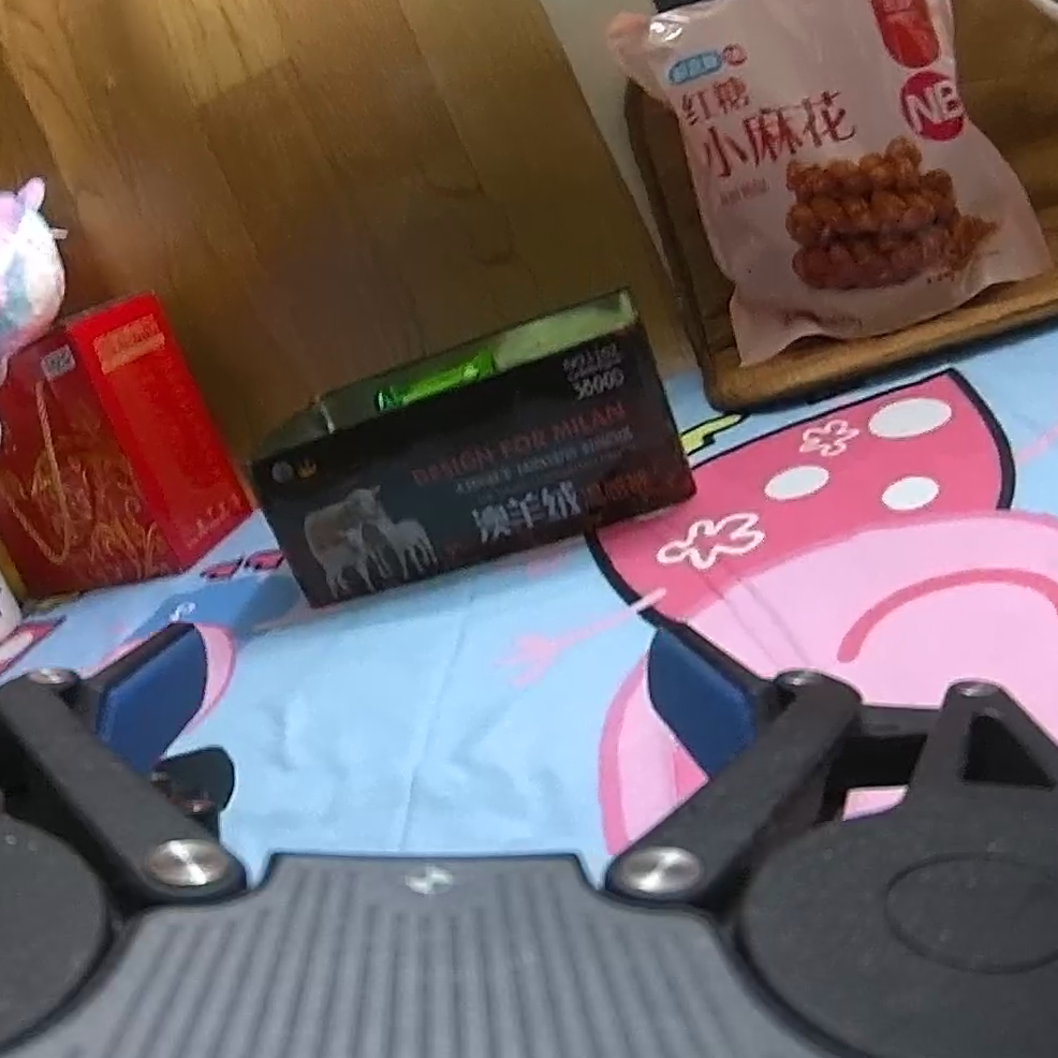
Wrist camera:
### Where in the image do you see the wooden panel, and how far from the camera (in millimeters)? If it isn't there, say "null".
(x=250, y=111), 553 millimeters

